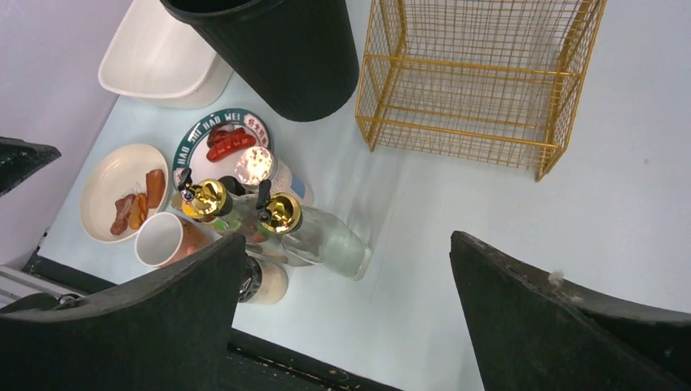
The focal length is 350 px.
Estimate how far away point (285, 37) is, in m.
0.43
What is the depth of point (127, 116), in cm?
75.5
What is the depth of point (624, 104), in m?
0.51
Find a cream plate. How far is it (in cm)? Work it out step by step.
Position in the image: (118, 175)
Opposite edges: (85, 230), (161, 154)
Size in the image = √((161 − 85)² + (230 − 154)²) = 107 px
Actual size ≈ 19.7 cm
Distance from the camera = focal length × actual size ÷ size in the image = 350 × 19.7 ÷ 107 = 64.4 cm
